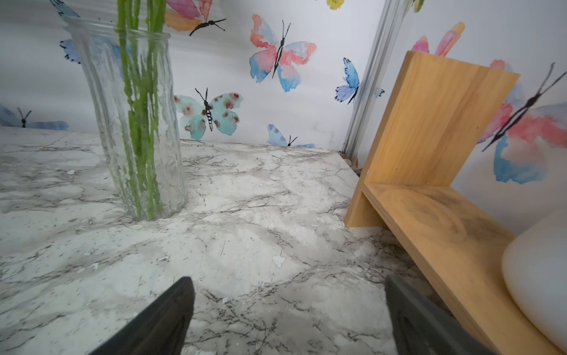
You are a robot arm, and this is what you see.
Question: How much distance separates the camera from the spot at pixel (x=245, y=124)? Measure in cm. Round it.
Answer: 49

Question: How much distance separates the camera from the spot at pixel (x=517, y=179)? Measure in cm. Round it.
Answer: 25

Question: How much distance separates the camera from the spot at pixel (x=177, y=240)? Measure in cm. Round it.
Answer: 24

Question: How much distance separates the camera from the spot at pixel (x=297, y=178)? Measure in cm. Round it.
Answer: 40

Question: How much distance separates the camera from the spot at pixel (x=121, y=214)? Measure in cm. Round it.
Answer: 26

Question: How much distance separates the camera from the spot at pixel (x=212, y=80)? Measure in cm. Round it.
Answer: 43

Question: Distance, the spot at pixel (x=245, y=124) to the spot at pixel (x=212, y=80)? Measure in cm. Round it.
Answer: 11

